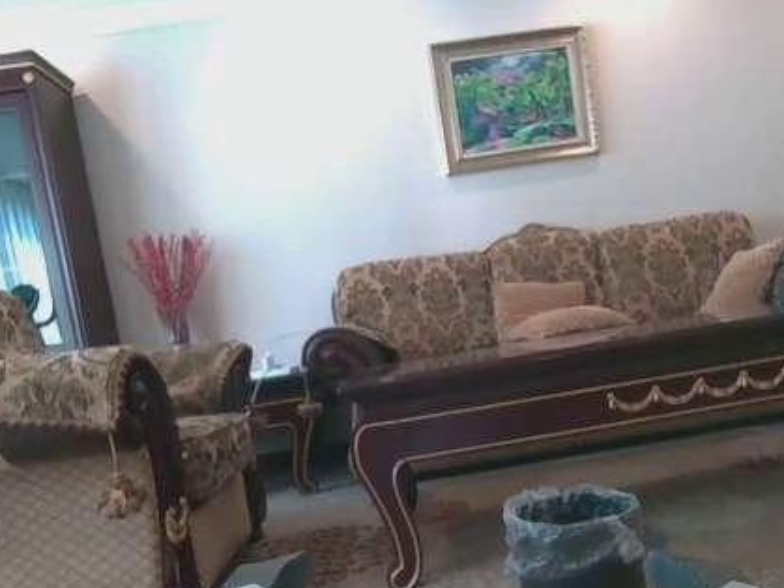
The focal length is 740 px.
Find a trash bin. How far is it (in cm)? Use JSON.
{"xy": [575, 557], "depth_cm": 119.2}
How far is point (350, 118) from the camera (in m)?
3.772
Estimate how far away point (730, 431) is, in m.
3.002
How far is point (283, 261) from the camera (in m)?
3.813
